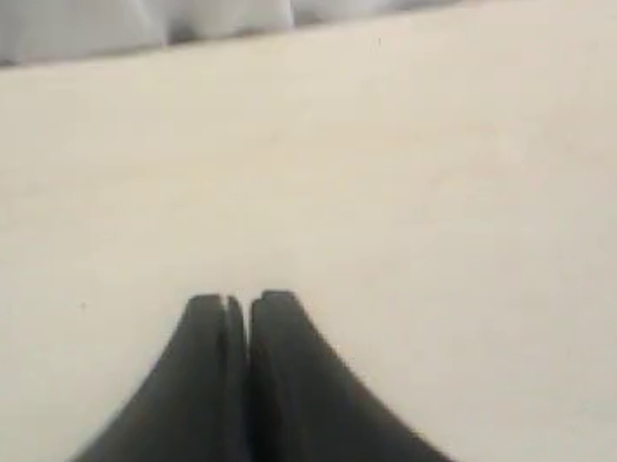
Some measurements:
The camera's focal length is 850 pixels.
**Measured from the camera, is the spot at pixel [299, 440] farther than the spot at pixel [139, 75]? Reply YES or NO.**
NO

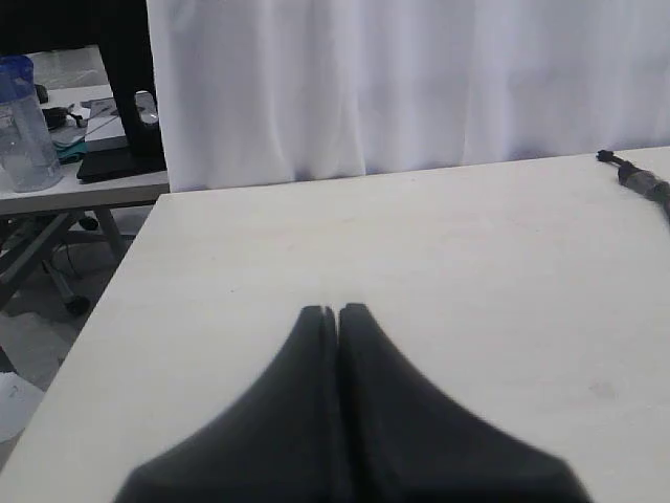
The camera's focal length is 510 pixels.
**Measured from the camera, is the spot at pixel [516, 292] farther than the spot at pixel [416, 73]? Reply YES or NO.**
NO

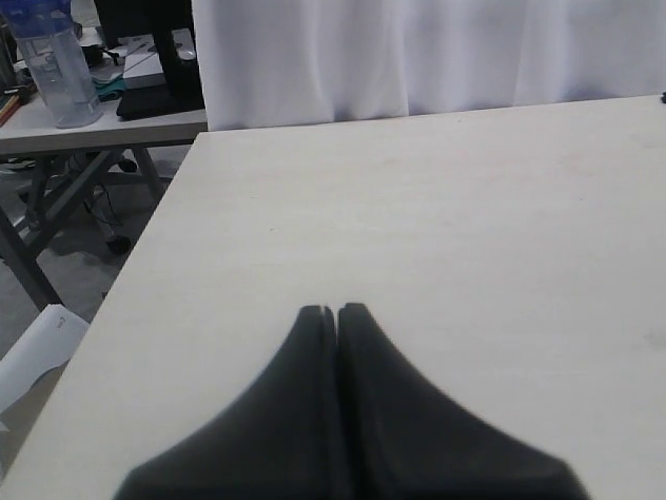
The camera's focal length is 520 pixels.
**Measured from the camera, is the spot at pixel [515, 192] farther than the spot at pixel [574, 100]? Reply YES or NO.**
NO

